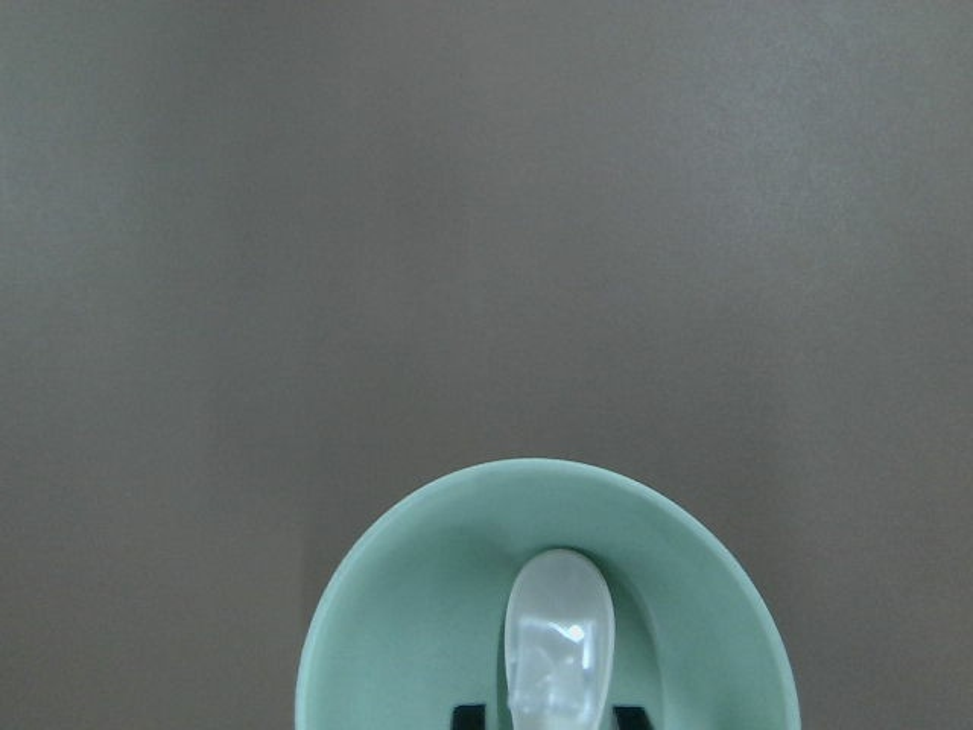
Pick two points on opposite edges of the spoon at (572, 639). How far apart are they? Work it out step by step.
True span ~ 3.6 cm
Opposite edges: (505, 639), (613, 639)
Span in pixels = 613 - 505 = 108 px
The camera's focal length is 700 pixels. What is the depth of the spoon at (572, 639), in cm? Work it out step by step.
Distance = focal length * true span / span in pixels = 700 * 3.6 / 108 = 23.3 cm
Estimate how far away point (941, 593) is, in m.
0.228
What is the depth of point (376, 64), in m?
0.312
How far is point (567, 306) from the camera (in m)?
0.271
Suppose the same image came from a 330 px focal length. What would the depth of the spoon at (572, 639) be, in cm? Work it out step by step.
Distance = focal length * true span / span in pixels = 330 * 3.6 / 108 = 11.0 cm
